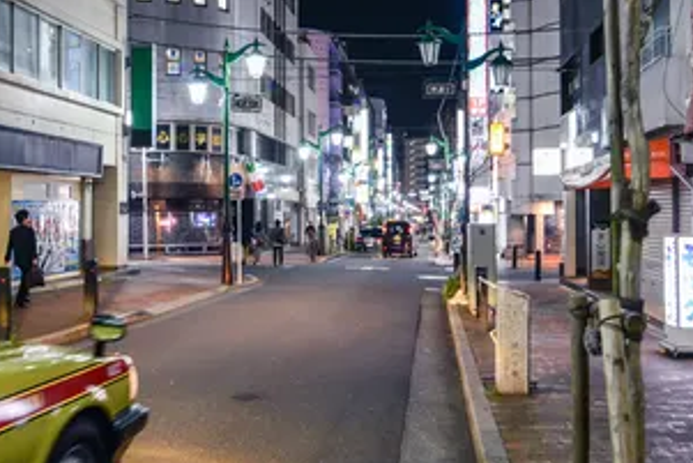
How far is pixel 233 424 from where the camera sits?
24.4 ft

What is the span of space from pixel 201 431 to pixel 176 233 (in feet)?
111

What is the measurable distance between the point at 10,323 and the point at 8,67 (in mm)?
8412

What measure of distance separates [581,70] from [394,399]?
17.1 meters

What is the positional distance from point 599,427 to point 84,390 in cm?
441

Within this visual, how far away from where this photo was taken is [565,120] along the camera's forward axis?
28259 mm

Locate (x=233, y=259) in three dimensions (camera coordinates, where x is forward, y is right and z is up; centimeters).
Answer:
(2279, -313, -75)

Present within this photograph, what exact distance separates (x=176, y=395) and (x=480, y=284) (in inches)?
311

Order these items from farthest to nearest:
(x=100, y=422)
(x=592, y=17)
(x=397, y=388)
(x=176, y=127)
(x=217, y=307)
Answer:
(x=176, y=127), (x=592, y=17), (x=217, y=307), (x=397, y=388), (x=100, y=422)

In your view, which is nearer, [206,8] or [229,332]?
[229,332]

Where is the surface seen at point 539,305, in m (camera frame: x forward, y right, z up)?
(17.11, 3.86, -1.47)

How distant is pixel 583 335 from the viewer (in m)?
3.97

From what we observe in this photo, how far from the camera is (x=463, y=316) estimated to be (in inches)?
603

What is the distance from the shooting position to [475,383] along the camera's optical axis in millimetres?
8906

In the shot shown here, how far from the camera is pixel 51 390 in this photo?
4.17m

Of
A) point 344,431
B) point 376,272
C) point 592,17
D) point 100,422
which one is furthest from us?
point 376,272

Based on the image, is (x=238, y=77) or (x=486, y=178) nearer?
(x=238, y=77)

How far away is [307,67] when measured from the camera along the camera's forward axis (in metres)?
65.2

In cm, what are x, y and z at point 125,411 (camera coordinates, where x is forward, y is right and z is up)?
(500, -134, -108)

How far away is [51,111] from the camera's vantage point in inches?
786

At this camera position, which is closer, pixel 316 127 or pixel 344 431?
pixel 344 431

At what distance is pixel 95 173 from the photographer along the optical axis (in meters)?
22.5

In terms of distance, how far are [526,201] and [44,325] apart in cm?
2984
